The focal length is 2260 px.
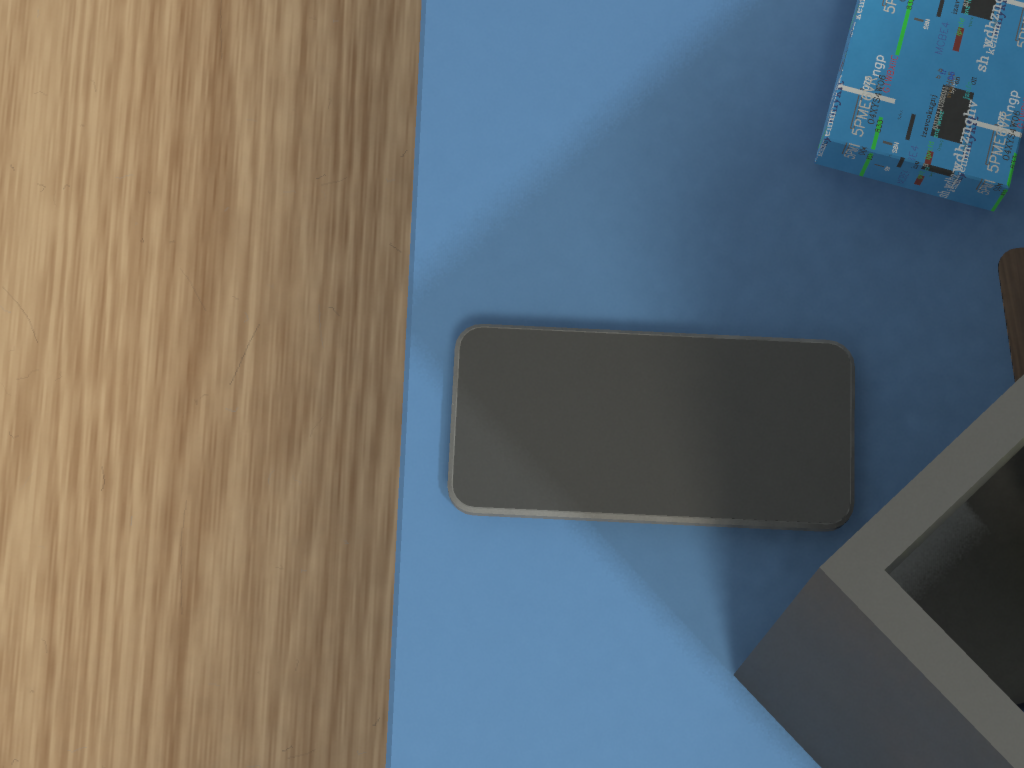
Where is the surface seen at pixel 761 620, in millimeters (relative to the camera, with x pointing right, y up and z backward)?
(94, -89, -851)

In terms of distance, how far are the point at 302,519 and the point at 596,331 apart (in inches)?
26.34

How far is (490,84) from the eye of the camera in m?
0.906

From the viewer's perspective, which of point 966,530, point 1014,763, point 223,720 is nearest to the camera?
point 1014,763

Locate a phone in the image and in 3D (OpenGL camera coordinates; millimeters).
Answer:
(652, 428), at (54, -17, -861)

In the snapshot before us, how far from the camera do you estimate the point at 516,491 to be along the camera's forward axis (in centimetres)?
85.4

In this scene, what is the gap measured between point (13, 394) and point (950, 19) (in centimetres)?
83.3

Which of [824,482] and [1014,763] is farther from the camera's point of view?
[824,482]

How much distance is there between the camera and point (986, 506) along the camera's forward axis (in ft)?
2.819

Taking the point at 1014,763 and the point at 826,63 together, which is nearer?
the point at 1014,763

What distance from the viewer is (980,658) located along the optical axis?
844mm

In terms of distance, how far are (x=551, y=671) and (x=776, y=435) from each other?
12.4cm

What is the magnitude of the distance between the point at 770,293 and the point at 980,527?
121mm

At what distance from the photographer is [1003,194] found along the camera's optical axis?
2.872ft

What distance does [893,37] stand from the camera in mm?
883

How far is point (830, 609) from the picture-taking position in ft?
2.151

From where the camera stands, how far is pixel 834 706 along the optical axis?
29.27 inches

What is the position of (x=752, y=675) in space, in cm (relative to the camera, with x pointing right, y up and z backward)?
(8.7, -10.5, -81.6)
